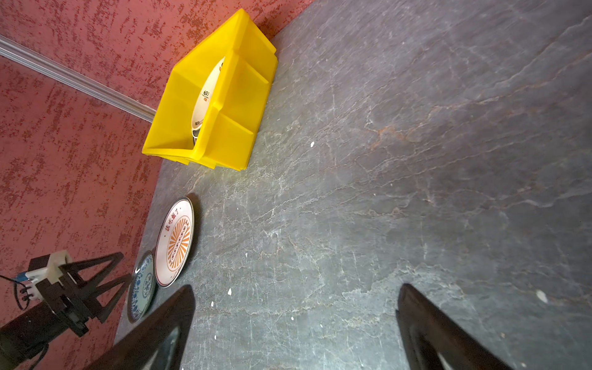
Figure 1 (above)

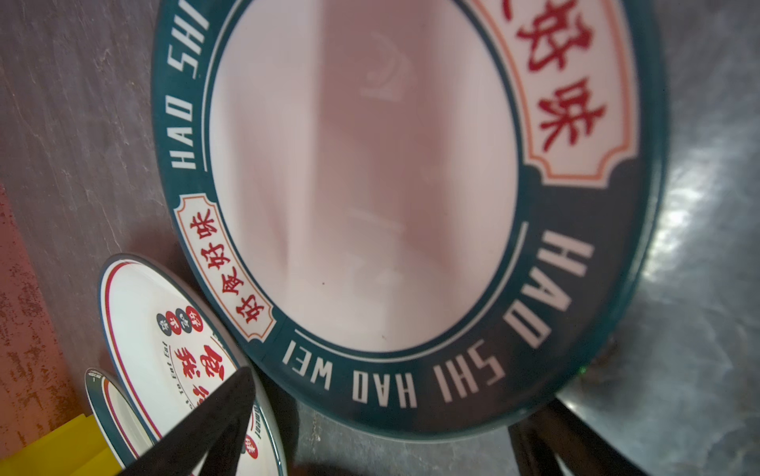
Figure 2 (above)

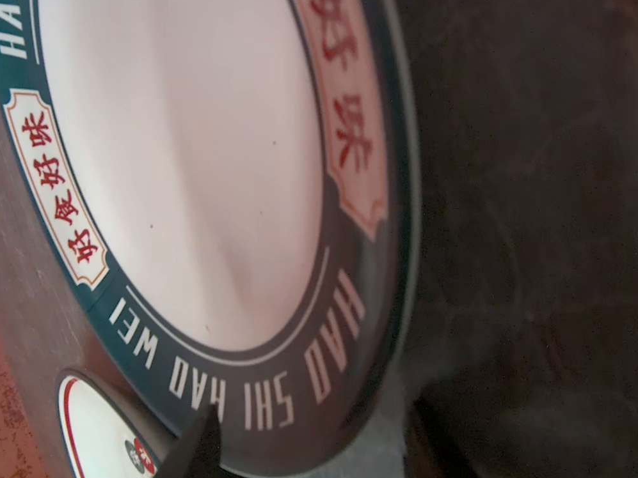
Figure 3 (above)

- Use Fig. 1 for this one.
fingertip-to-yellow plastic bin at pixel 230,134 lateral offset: 9.6 cm to the left
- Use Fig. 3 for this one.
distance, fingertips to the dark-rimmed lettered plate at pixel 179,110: 7.7 cm
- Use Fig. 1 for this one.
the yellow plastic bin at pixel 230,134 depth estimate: 33.8 cm
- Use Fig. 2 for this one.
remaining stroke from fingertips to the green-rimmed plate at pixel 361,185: 3.5 cm
